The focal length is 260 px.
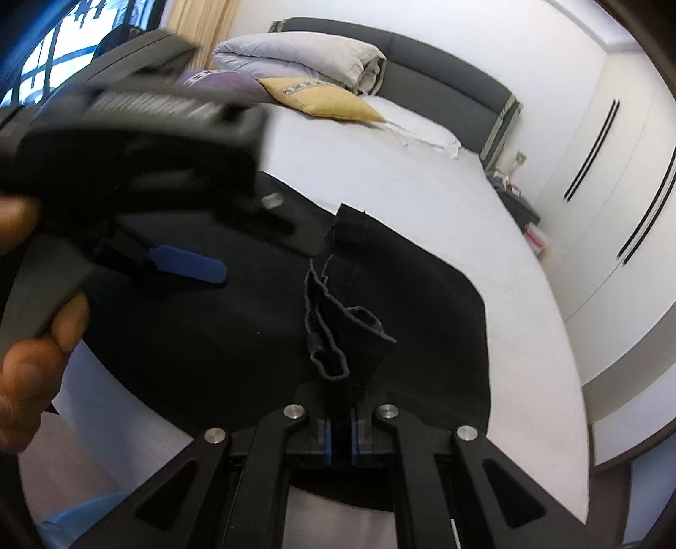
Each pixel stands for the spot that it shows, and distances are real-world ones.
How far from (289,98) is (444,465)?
3.522 feet

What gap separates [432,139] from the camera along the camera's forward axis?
1295mm

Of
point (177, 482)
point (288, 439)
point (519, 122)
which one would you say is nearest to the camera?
point (177, 482)

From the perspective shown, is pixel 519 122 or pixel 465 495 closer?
pixel 465 495

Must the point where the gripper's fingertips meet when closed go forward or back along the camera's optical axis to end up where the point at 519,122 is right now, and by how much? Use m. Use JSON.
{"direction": "forward", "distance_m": 1.260}

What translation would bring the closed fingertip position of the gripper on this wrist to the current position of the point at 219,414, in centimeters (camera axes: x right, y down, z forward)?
(-6.5, 2.9, -0.9)

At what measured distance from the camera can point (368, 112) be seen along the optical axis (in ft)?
3.148

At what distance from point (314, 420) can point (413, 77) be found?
2105 mm

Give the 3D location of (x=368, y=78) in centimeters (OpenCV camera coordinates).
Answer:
(21.6, -147.8, 133.4)

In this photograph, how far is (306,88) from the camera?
31.96 inches

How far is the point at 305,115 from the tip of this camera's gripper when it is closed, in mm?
966

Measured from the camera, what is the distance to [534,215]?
4.916 ft

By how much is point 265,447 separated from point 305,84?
3.949ft

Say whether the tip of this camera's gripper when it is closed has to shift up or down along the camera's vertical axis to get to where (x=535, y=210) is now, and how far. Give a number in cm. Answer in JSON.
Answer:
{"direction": "up", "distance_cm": 72.8}

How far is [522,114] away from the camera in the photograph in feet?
4.360

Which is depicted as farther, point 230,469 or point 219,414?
point 219,414

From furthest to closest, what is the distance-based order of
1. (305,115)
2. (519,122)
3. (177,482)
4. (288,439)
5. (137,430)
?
(519,122)
(305,115)
(137,430)
(288,439)
(177,482)

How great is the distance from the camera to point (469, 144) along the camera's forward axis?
153.5 cm

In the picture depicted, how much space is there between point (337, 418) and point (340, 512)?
96 millimetres

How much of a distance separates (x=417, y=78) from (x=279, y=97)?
125.2cm

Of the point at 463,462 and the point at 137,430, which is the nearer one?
the point at 463,462

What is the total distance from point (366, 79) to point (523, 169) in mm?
1496

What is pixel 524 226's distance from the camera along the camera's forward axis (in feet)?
4.940

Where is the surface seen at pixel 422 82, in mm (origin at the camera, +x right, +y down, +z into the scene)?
(613, -1513, 1348)

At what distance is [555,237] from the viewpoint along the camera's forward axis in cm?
134.2

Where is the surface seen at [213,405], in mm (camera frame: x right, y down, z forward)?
(-68, 62, 123)

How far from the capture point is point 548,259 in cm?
136.9
